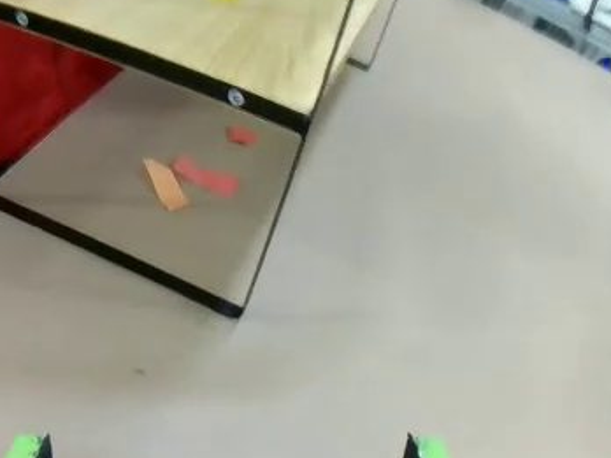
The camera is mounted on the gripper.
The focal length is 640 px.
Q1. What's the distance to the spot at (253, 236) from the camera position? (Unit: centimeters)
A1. Approximately 46.5 cm.

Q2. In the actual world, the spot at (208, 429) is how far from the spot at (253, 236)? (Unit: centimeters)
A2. Approximately 16.3 cm.

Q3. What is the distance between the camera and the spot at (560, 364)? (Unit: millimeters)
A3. Approximately 468 mm.

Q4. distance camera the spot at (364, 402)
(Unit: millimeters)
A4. Approximately 389 mm.

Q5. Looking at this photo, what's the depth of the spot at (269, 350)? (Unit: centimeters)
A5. Approximately 39.7 cm.

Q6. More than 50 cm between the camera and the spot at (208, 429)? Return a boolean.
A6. False

